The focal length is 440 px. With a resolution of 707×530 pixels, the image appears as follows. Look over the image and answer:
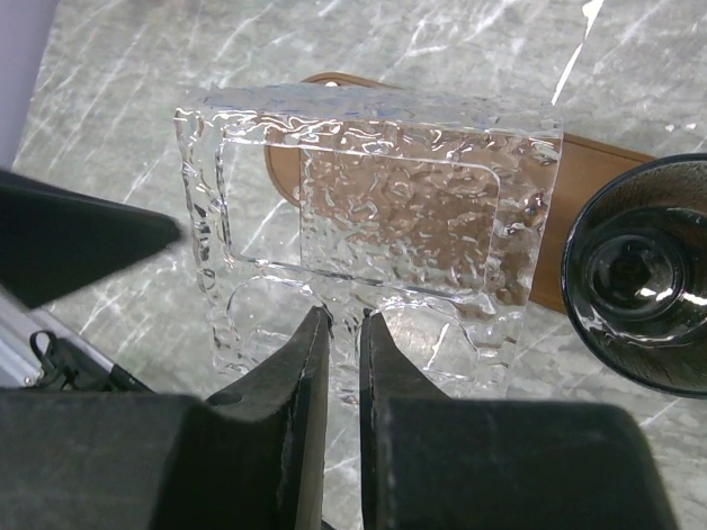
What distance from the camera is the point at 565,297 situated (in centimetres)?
15.9

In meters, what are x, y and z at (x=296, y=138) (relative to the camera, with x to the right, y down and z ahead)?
(-0.015, -0.033, 0.114)

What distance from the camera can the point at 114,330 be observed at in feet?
1.447

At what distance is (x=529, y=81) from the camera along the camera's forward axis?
11.40 inches

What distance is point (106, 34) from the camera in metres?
0.439

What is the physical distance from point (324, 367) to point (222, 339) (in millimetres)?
78

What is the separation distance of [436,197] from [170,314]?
0.363 m

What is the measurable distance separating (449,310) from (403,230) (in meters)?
0.026

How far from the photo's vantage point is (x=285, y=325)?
0.488 ft

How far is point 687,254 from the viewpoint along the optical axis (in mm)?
221

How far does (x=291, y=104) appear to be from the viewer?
0.119m

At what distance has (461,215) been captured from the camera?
108mm

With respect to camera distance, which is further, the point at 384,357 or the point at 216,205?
the point at 216,205

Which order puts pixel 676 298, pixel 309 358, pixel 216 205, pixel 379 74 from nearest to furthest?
pixel 309 358 < pixel 216 205 < pixel 676 298 < pixel 379 74

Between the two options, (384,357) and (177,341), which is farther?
(177,341)

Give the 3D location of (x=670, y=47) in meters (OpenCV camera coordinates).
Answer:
(0.191, -0.131, 0.259)

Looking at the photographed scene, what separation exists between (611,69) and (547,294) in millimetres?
148

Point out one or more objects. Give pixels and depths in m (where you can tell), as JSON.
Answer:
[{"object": "dark see-through tumbler", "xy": [646, 276]}, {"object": "clear textured glass cup", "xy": [377, 208]}, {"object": "tray", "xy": [569, 185], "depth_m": 0.258}]
